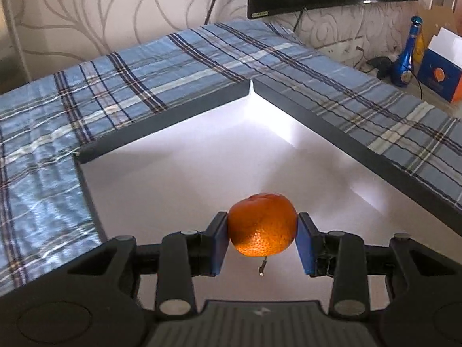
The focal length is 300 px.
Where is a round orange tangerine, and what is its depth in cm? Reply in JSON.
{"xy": [263, 229], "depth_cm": 13.4}
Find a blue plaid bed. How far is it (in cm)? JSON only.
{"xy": [27, 147], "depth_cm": 24.2}
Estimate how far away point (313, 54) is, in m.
0.415
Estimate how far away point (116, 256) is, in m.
0.078
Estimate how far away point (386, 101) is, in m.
0.343
